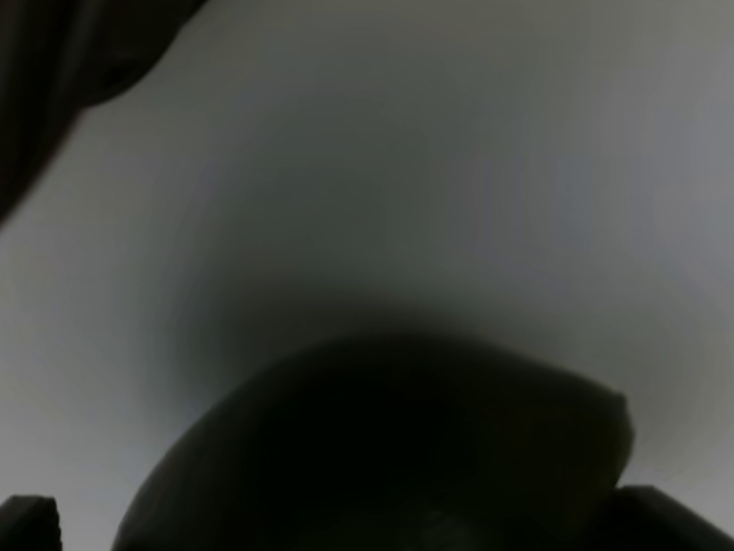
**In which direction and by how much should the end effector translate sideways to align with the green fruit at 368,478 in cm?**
right 0.4

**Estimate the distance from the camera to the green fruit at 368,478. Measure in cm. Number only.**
9.7

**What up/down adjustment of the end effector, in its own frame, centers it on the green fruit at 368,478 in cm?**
up 2.1

